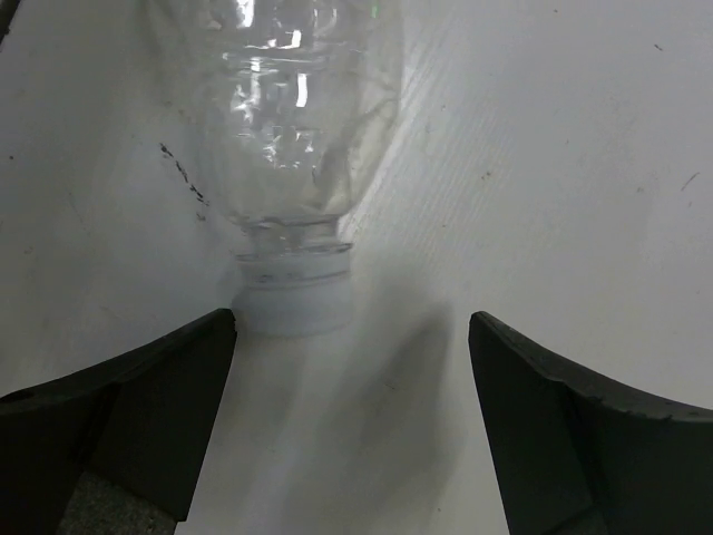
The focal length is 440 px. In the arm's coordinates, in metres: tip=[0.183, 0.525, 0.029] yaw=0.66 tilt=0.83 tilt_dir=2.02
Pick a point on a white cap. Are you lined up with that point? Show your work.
White cap: pixel (298, 294)
Going straight down, the gripper lands at: (344, 315)
Error right in the image ~ -0.017 m
Error up in the image ~ 0.008 m
Image right, in the arm's axes = (cos(yaw), sin(yaw)) = (cos(0.66), sin(0.66)) = (0.790, 0.613)
Image up, in the arm's axes = (-sin(yaw), cos(yaw)) = (-0.613, 0.790)
Move = error right * image right + error up * image up = -0.017 * (0.790, 0.613) + 0.008 * (-0.613, 0.790) = (-0.018, -0.004) m
Goal = tip + move = (0.183, 0.525) + (-0.018, -0.004) = (0.165, 0.521) m
Distance to move = sqrt((-0.018)**2 + (-0.004)**2) = 0.018 m
Lined up (within 0.02 m)? 0.018 < 0.02, so yes
